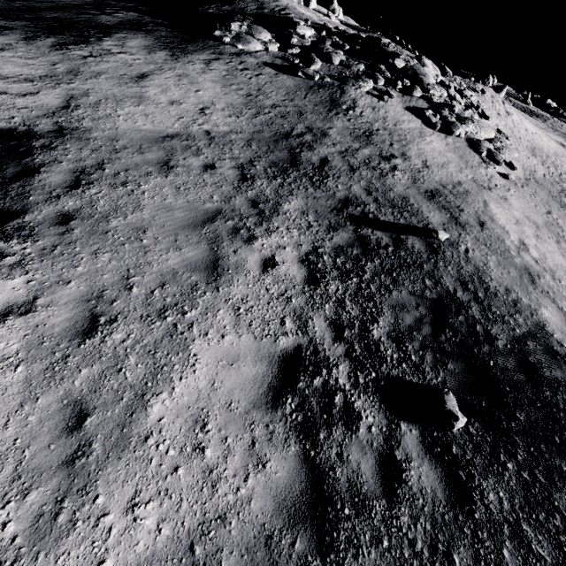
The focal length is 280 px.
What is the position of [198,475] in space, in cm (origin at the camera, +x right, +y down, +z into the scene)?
(-98, 224, 330)

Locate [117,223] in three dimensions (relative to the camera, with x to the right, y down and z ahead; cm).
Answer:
(-346, -125, 591)

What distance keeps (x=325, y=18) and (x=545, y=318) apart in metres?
41.5

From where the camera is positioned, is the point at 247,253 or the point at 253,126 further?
the point at 253,126

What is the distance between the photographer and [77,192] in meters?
6.29

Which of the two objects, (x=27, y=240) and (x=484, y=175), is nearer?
(x=27, y=240)

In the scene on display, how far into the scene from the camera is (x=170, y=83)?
35.9 feet

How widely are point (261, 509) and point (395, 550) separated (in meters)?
1.64

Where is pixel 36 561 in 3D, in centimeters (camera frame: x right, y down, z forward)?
(-221, 250, 254)

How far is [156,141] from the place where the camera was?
336 inches

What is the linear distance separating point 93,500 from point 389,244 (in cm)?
768

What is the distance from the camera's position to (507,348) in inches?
243

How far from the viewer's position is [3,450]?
9.83 ft

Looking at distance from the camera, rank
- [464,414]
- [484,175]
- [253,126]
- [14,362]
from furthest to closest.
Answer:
[484,175]
[253,126]
[464,414]
[14,362]

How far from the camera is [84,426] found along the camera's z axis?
3320 mm

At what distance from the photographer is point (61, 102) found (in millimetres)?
8570

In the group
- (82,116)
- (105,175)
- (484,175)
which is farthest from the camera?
(484,175)

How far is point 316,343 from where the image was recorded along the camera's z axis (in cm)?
507

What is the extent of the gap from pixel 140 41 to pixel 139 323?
48.7 ft

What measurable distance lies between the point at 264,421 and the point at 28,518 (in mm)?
2524

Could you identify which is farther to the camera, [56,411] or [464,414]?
[464,414]

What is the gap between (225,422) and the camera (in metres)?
3.76

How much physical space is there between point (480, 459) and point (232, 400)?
396cm
